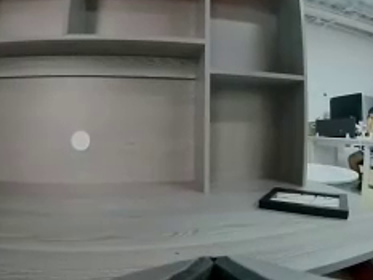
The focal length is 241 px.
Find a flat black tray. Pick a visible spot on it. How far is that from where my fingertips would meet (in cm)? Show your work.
Where the fingertips would meet: pixel (223, 248), depth ≈ 11.0 cm
Flat black tray: pixel (303, 200), depth ≈ 41.9 cm
Ahead = object depth - fingertip depth = 41.9 - 11.0 = 30.9 cm
Right of the fingertips ≈ 17.1 cm
Down from the fingertips ≈ 6.3 cm
Distance = √(ahead² + right² + down²) = √(30.9² + 17.1² + 6.3²) = 35.9 cm
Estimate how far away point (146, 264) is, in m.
0.233
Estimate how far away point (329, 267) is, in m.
0.223
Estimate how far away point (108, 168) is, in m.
0.602
